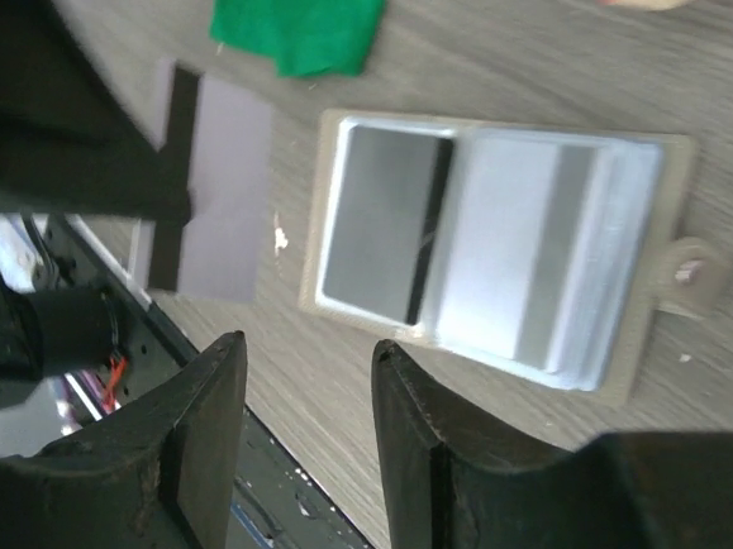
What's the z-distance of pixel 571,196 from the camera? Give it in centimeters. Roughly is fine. approximately 21 centimeters
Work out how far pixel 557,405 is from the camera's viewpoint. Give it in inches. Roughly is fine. approximately 9 inches
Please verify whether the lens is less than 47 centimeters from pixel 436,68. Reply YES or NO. YES
